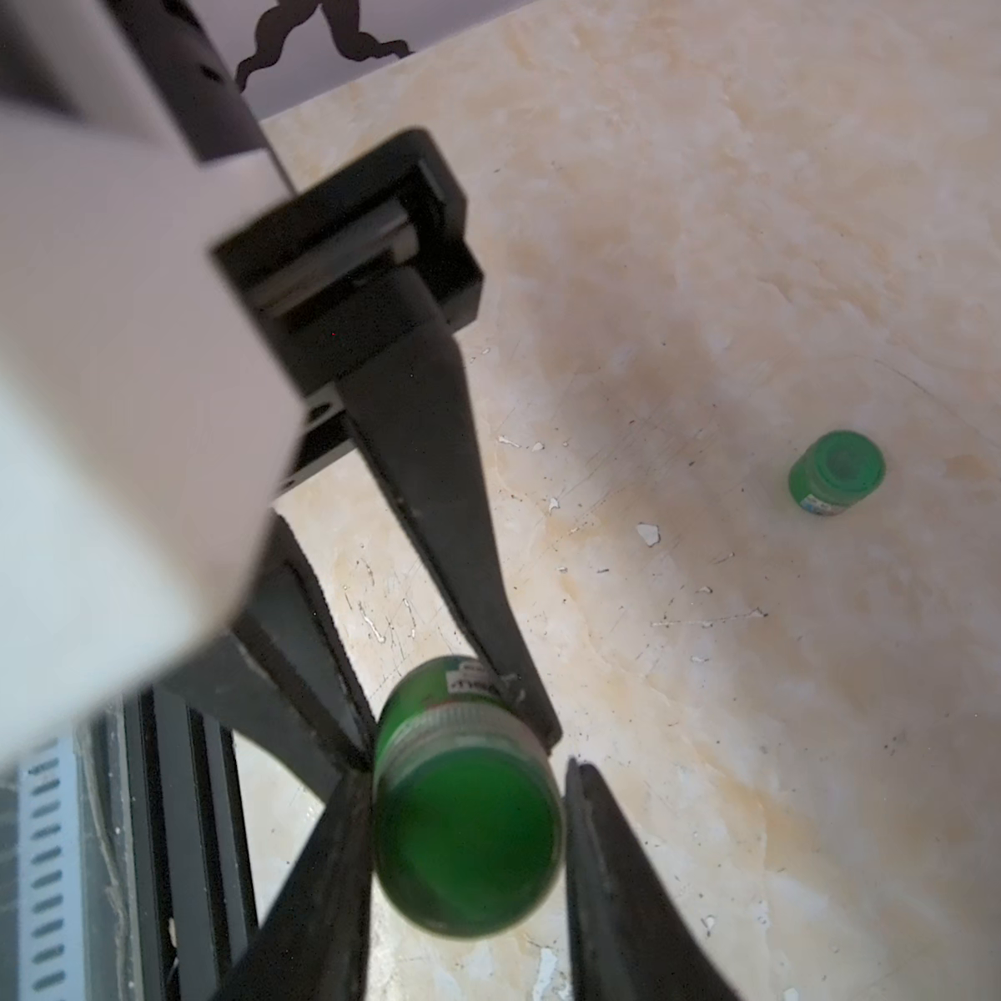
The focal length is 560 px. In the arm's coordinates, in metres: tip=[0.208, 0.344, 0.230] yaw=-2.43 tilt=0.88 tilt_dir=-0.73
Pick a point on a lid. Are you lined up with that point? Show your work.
Lid: at (469, 845)
Going straight down, the gripper lands at: (464, 802)
Offset right in the picture ≈ 0.001 m
Offset up in the picture ≈ -0.005 m
Picture right, in the arm's axes = (cos(yaw), sin(yaw)) = (cos(-2.43), sin(-2.43)) = (-0.757, -0.653)
Picture up, in the arm's axes = (-sin(yaw), cos(yaw)) = (0.653, -0.757)
Move = offset right × picture right + offset up × picture up = 0.001 × (-0.757, -0.653) + (-0.005) × (0.653, -0.757) = (-0.004, 0.003) m
Goal = tip + move = (0.208, 0.344) + (-0.004, 0.003) = (0.204, 0.347) m
Length of the move = √((-0.004)² + 0.003²) = 0.005 m
Lined up (within 0.02 m)? 0.005 < 0.02, so yes
